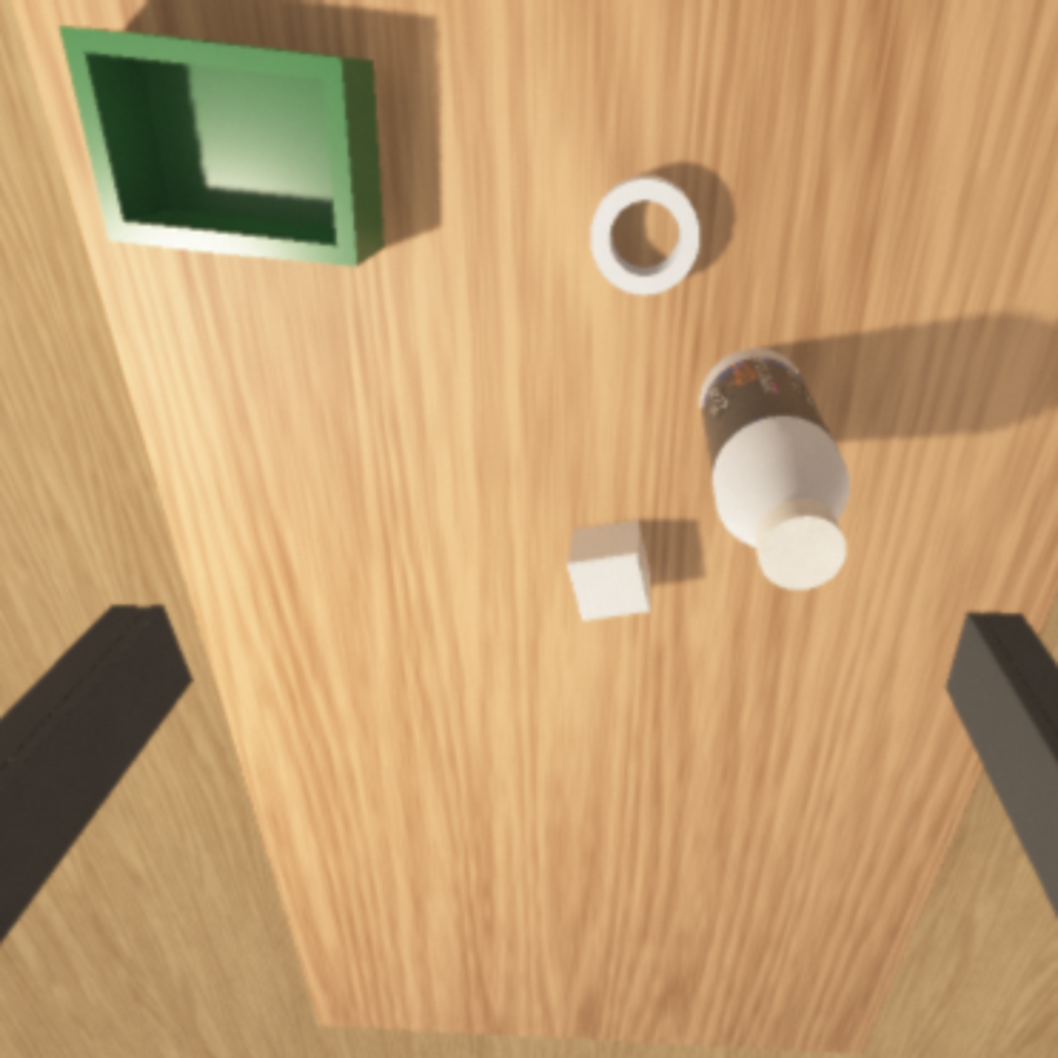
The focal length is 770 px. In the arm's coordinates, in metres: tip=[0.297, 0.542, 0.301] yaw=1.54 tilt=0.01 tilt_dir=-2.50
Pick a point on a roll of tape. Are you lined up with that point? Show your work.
Roll of tape: pixel (663, 269)
Spot straight below the gripper: (622, 239)
Offset right in the image ≈ 0.019 m
Offset up in the image ≈ -0.010 m
Image right, in the arm's axes = (cos(yaw), sin(yaw)) = (cos(1.54), sin(1.54)) = (0.031, 1.000)
Image up, in the arm's axes = (-sin(yaw), cos(yaw)) = (-1.000, 0.031)
Move = offset right × image right + offset up × image up = 0.019 × (0.031, 1.000) + (-0.010) × (-1.000, 0.031) = (0.011, 0.019) m
New position = tip + move = (0.297, 0.542) + (0.011, 0.019) = (0.308, 0.561) m
Length of the move = √(0.011² + 0.019²) = 0.022 m
Lined up (within 0.02 m)? 0.022 ≥ 0.02, so no
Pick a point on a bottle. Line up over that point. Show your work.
Bottle: pixel (774, 466)
Spot straight below the gripper: (622, 239)
Offset right in the image ≈ 0.060 m
Offset up in the image ≈ -0.058 m
Image right, in the arm's axes = (cos(yaw), sin(yaw)) = (cos(1.54), sin(1.54)) = (0.031, 1.000)
Image up, in the arm's axes = (-sin(yaw), cos(yaw)) = (-1.000, 0.031)
Move = offset right × image right + offset up × image up = 0.060 × (0.031, 1.000) + (-0.058) × (-1.000, 0.031) = (0.060, 0.058) m
New position = tip + move = (0.297, 0.542) + (0.060, 0.058) = (0.357, 0.600) m
Length of the move = √(0.060² + 0.058²) = 0.083 m
Lined up to begin with (within 0.02 m)? 0.083 ≥ 0.02, so no
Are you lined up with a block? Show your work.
Block: pixel (608, 568)
Spot straight below the gripper: (622, 239)
Offset right in the image ≈ -0.007 m
Offset up in the image ≈ -0.158 m
Image right, in the arm's axes = (cos(yaw), sin(yaw)) = (cos(1.54), sin(1.54)) = (0.031, 1.000)
Image up, in the arm's axes = (-sin(yaw), cos(yaw)) = (-1.000, 0.031)
Move = offset right × image right + offset up × image up = -0.007 × (0.031, 1.000) + (-0.158) × (-1.000, 0.031) = (0.158, -0.012) m
New position = tip + move = (0.297, 0.542) + (0.158, -0.012) = (0.455, 0.530) m
Length of the move = √(0.158² + (-0.012)²) = 0.158 m
Lined up (within 0.02 m)? 0.158 ≥ 0.02, so no
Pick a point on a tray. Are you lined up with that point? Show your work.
Tray: pixel (229, 146)
Spot straight below the gripper: (622, 239)
Offset right in the image ≈ -0.173 m
Offset up in the image ≈ 0.039 m
Image right, in the arm's axes = (cos(yaw), sin(yaw)) = (cos(1.54), sin(1.54)) = (0.031, 1.000)
Image up, in the arm's axes = (-sin(yaw), cos(yaw)) = (-1.000, 0.031)
Move = offset right × image right + offset up × image up = -0.173 × (0.031, 1.000) + 0.039 × (-1.000, 0.031) = (-0.044, -0.172) m
New position = tip + move = (0.297, 0.542) + (-0.044, -0.172) = (0.253, 0.370) m
Length of the move = √((-0.044)² + (-0.172)²) = 0.178 m
Lined up (within 0.02 m)? 0.178 ≥ 0.02, so no
